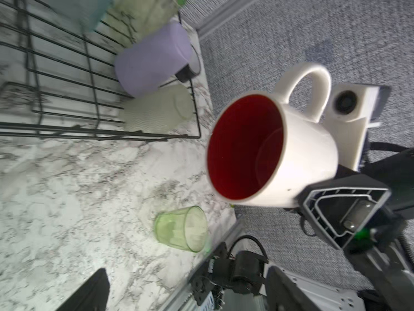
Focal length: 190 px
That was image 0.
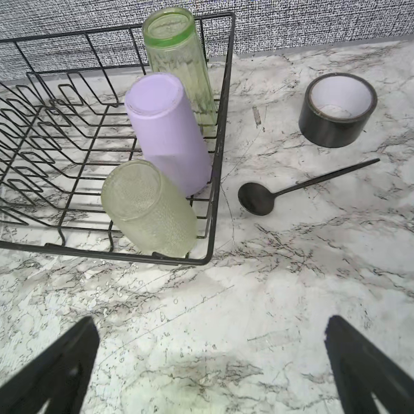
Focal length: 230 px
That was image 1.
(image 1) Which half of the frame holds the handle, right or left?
right
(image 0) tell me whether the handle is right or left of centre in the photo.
right
